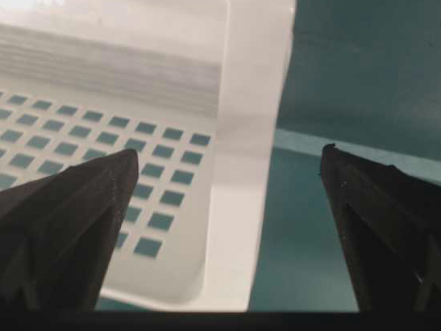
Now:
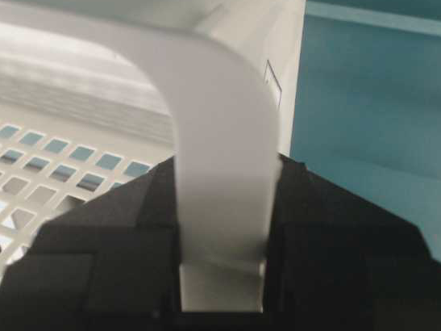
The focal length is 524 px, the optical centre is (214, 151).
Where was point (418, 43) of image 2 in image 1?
[307, 172]
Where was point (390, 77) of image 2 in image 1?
[271, 214]
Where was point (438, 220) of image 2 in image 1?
out of view
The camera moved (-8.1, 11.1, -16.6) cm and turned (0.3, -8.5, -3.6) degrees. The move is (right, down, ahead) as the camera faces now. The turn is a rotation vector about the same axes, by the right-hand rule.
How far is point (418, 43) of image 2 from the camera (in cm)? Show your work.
Match in image 1: (307, 172)
Lens distortion: small
Corrected for the turn = (307, 172) rotated by (-0.3, 8.5, 3.6) degrees = (388, 184)
Parallax in y = 184 − 43 = 141 px
Pixels from centre = 184 − 151 = 33 px
Depth = (focal length × move down − pixels from centre × move ahead) ÷ parallax = (524 × 11.1 − 33 × (-16.6)) ÷ 141 = (5816.4 − (-547.8)) ÷ 141 = 6364.2 ÷ 141 = 45.1 cm
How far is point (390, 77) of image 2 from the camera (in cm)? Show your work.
Match in image 1: (271, 214)
Lens distortion: small
Corrected for the turn = (271, 214) rotated by (-0.3, 8.5, 3.6) degrees = (347, 225)
Parallax in y = 225 − 77 = 148 px
Pixels from centre = 225 − 151 = 74 px
Depth = (focal length × move down − pixels from centre × move ahead) ÷ parallax = (524 × 11.1 − 74 × (-16.6)) ÷ 148 = (5816.4 − (-1228.4)) ÷ 148 = 7044.8 ÷ 148 = 47.6 cm
